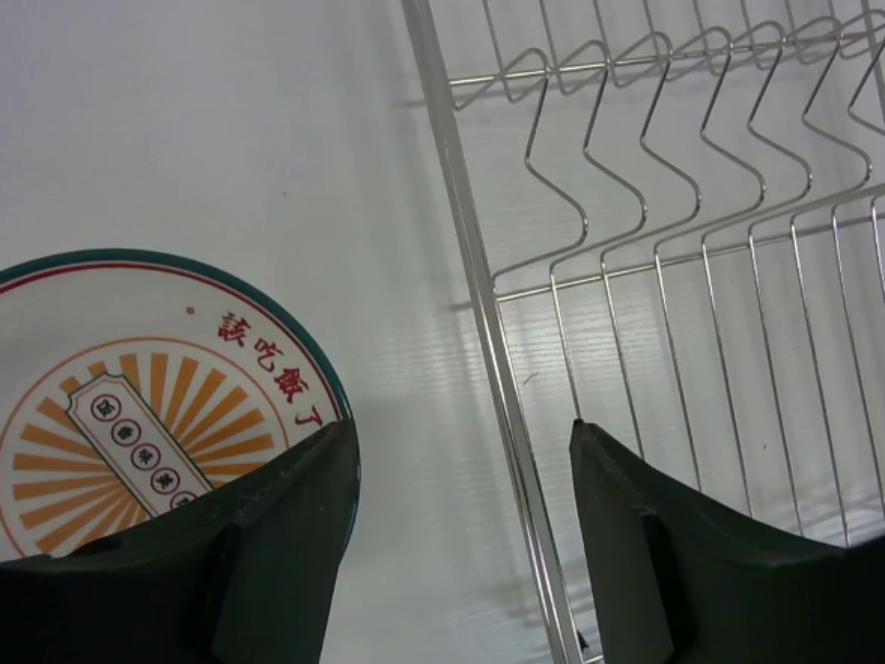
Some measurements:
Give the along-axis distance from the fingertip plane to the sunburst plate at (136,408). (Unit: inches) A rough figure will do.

3in.

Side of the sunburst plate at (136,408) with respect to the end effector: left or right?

Left.

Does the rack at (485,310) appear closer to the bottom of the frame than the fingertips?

No.

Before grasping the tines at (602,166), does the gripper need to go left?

No.

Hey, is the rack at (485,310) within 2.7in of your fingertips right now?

No.

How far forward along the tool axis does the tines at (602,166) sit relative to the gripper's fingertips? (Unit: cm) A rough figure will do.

21cm.

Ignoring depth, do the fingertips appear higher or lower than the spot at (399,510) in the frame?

Higher.

